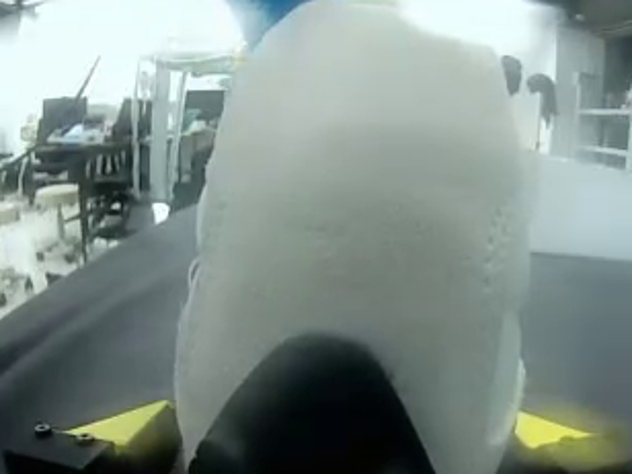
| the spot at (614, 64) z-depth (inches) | 160.4 |
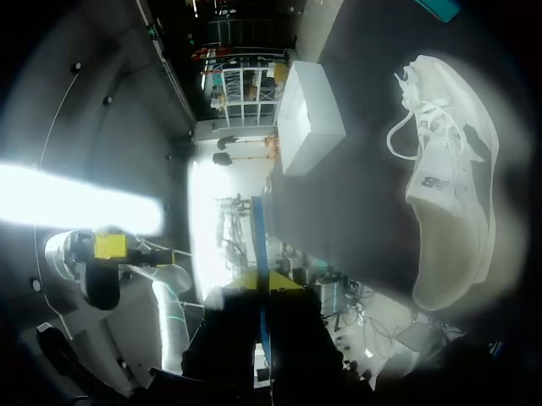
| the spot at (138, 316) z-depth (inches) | 88.5 |
